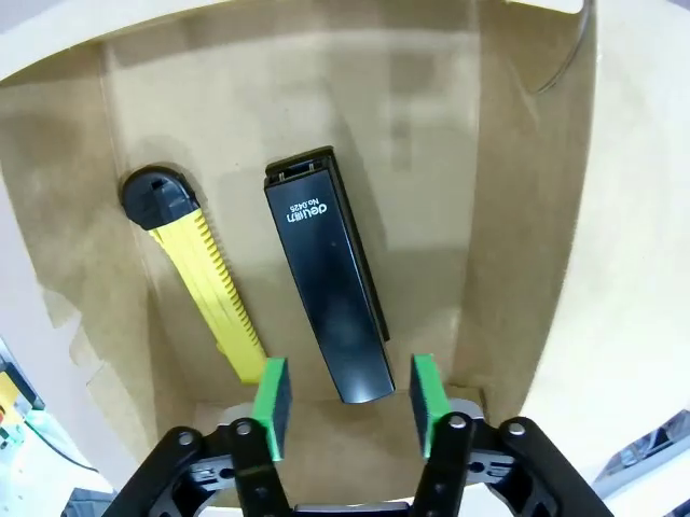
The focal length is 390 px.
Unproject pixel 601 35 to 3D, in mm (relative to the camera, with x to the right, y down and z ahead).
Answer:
(71, -65, 78)

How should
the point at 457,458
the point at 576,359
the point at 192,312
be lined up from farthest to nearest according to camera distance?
1. the point at 192,312
2. the point at 576,359
3. the point at 457,458

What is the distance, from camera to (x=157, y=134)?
167 millimetres

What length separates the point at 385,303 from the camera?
0.223m

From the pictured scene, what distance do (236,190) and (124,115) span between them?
0.070 m

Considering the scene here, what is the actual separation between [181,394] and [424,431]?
0.176m

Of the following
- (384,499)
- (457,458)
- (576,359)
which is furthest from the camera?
(384,499)

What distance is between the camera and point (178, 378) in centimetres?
22.8

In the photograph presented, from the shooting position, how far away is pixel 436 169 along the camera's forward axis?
0.609 feet

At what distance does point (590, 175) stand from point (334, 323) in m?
0.121

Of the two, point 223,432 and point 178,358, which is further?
point 178,358

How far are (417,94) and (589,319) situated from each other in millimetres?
122

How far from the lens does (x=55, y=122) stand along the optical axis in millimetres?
113

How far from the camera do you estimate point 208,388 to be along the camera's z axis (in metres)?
0.247

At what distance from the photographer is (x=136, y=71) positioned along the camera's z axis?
0.492 feet

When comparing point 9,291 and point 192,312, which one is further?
point 192,312

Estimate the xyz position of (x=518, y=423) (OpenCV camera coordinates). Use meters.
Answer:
(0.051, 0.047, 0.102)

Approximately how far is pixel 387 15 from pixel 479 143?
0.075m

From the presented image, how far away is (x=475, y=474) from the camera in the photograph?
0.099 meters

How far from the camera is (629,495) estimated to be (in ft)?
1.601

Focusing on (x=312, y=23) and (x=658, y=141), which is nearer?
(x=658, y=141)

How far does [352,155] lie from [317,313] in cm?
7.6

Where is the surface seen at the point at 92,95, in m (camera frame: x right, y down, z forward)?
(-0.114, -0.077, 0.137)
